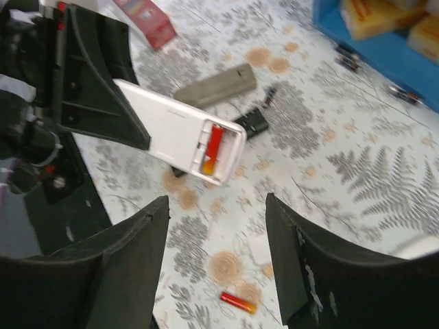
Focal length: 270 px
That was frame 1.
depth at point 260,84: 41.6 cm.
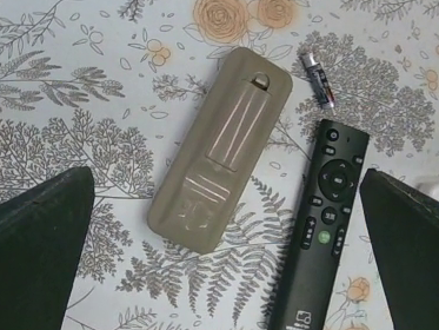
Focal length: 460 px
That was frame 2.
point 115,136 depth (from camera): 29.2 cm.
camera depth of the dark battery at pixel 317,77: 32.3 cm.
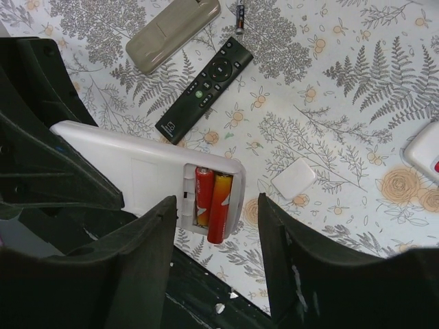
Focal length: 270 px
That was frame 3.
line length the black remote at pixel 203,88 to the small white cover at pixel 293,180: 16.1 cm.
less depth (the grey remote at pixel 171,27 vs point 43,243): The grey remote at pixel 171,27.
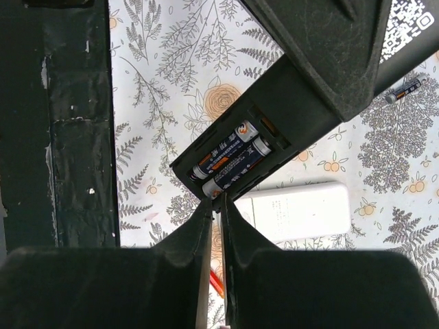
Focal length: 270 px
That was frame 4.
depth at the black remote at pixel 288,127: 11.7 cm.
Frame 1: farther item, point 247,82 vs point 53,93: Point 247,82.
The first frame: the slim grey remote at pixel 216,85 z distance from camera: 41.1 cm.
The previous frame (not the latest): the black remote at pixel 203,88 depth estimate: 33.9 cm.
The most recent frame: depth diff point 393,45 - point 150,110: -17.8 cm.
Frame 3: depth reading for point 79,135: 16.6 cm.
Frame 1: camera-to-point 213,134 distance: 21.1 cm.
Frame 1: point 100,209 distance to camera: 41.7 cm.
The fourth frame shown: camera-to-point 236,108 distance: 12.2 cm.
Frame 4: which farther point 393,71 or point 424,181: Point 424,181.
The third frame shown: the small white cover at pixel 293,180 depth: 33.9 cm.
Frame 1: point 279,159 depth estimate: 36.5 cm.
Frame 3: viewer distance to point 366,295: 4.5 cm.
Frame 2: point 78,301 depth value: 28.9 cm.
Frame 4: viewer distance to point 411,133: 28.2 cm.
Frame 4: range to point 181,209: 28.7 cm.
